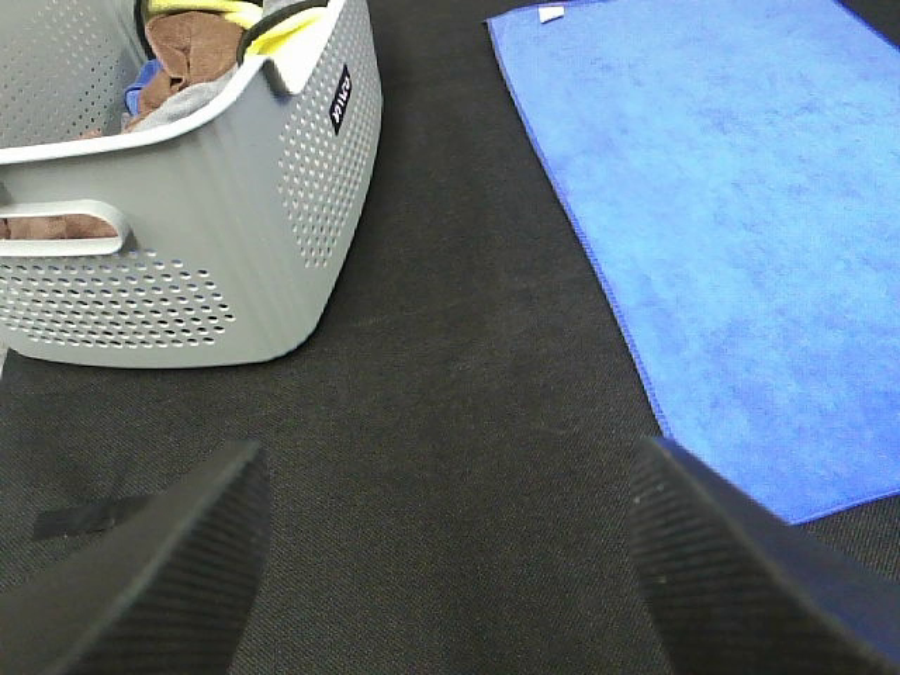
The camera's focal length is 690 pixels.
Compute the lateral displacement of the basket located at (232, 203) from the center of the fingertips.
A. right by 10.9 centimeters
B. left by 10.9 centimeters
B
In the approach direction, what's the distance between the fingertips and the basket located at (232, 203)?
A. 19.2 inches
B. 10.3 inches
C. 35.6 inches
B
